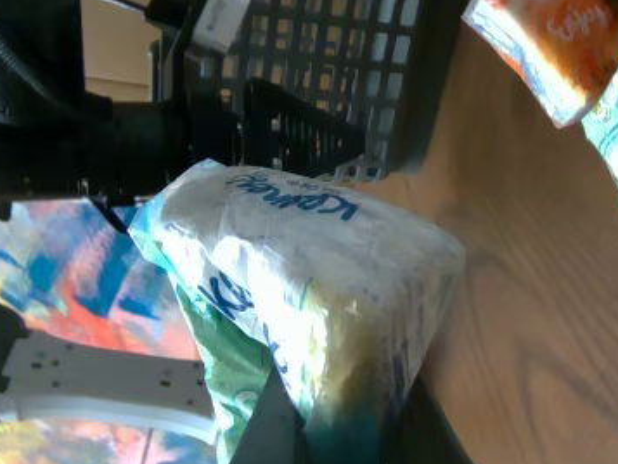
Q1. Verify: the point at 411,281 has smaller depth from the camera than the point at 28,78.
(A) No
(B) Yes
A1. B

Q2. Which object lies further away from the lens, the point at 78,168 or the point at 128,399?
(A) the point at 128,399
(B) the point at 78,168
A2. A

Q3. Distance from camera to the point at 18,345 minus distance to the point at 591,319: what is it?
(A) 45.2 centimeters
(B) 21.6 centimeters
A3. B

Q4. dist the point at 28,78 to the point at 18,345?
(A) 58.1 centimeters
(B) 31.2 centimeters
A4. B

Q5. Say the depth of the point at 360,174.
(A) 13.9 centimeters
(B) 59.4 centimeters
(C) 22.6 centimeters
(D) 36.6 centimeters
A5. B

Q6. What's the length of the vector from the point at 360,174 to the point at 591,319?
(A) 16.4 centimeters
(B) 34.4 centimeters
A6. B

